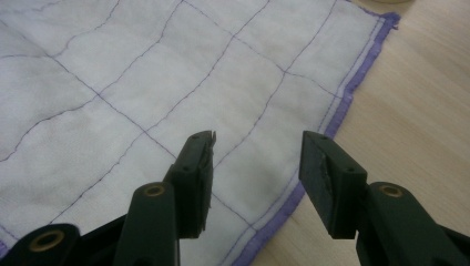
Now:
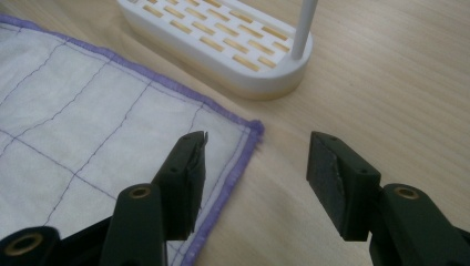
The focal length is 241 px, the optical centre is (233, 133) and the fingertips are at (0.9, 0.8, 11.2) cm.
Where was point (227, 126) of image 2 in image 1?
[363, 16]
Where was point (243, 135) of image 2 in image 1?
[377, 23]
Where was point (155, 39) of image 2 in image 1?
out of view
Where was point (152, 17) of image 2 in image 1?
out of view
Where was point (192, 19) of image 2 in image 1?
out of view
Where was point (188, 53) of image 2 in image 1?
out of view
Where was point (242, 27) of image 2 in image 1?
out of view
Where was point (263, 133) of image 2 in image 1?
[398, 21]
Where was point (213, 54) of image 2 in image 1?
out of view
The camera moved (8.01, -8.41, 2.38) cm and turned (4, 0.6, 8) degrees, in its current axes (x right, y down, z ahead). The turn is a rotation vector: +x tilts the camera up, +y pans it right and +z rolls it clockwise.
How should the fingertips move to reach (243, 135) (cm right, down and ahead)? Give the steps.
In image 1: (377, 23)
Lens distortion: small
Without the rotation = (377, 23) rotated by (-4, -0.6, -8) degrees = (354, 25)
Parallax in x = 354 - 243 = 111 px
Pixels from centre = 354 - 233 = 121 px
Depth = (focal length * move right - pixels from centre * move ahead) / parallax = (241 * 8.01 - 121 * 2.38) / 111 = (1930.41 - 287.98) / 111 = 1642.43 / 111 = 14.8 cm
Right of the camera = (x - centre x) * depth / focal length = (243 - 233) * 14.8 / 241 = 0.6 cm
Down from the camera = (y - centre y) * depth / focal length = (135 - 133) * 14.8 / 241 = 0.1 cm
Offset = (right, down, depth) - fingertips = (0.6, 0.1, 14.8) - (0.9, 0.8, 11.2) = (-0.3, -0.7, 3.6) cm
Would closing now pinch that exact spot? no
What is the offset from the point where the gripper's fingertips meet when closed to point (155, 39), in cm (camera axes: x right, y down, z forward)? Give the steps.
In image 1: out of view, so can't triangulate
Depth by eye ~ 18.8 cm
Right of the camera = (x - centre x) * depth / focal length = (155 - 233) * 18.8 / 241 = -6.1 cm
Down from the camera = (y - centre y) * depth / focal length = (39 - 133) * 18.8 / 241 = -7.3 cm
Offset = (right, down, depth) - fingertips = (-6.1, -7.3, 18.8) - (0.9, 0.8, 11.2) = (-7.0, -8.1, 7.6) cm
Would closing now pinch that exact spot? no
